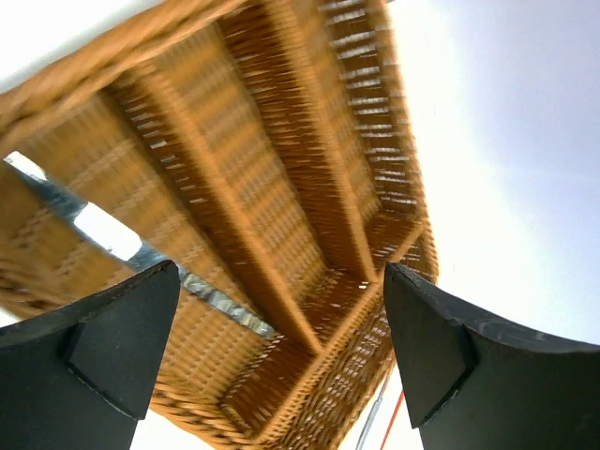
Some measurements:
Input: Work out which of the wicker tray near <282, 187> and the spot at <506, 430> is closer to the camera.
A: the wicker tray near <282, 187> B: the spot at <506, 430>
Output: B
Input: The spot at <330, 229> and the wicker tray near <282, 187>: distance?
A: 0.057 m B: 0.036 m C: 0.014 m D: 0.023 m
Output: A
Input: whether the spot at <313, 197> is farther from the viewer than the spot at <321, 296>
A: No B: Yes
Output: A
Input: Checking: how far is the spot at <505, 157> from my camera right now?
A: 0.139 m B: 0.204 m C: 0.444 m D: 0.301 m
Output: C
Input: What's the distance from my viewpoint to the spot at <294, 430>?
A: 0.386 m B: 0.128 m C: 0.669 m D: 0.222 m
Output: A
